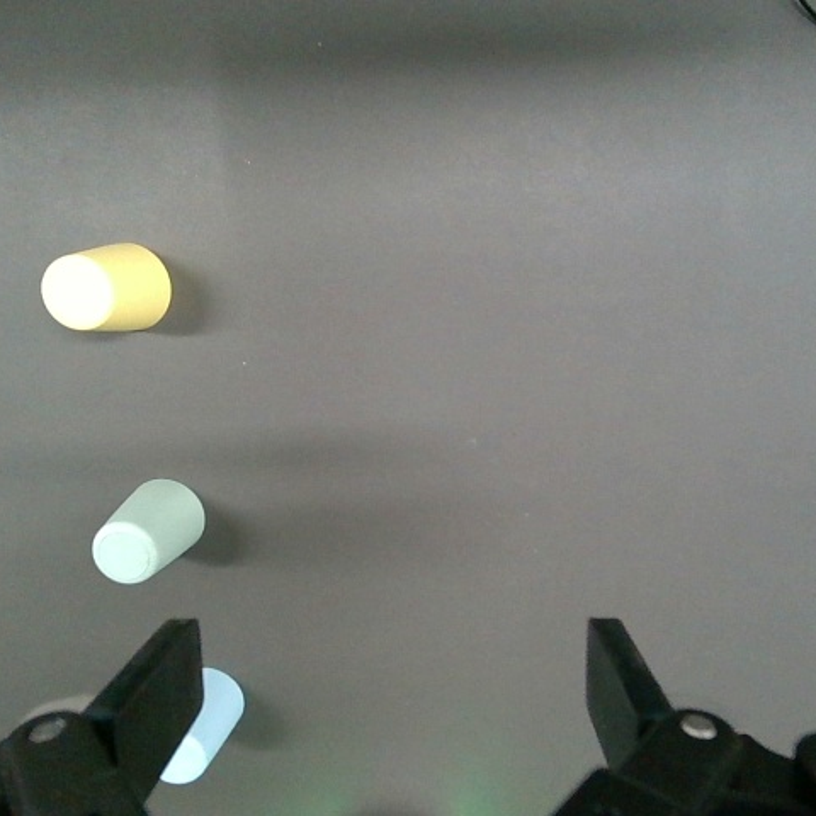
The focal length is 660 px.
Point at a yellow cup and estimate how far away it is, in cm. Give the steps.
Pixel: (111, 288)
Edges: (41, 287), (170, 287)
Size in pixels = 170 - 41 = 129 px
Physical size ≈ 10.2 cm
Depth = focal length * physical size / size in pixels = 660 * 10.2 / 129 = 52.2 cm
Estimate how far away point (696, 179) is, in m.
0.54
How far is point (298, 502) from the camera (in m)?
0.62
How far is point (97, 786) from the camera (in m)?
0.09
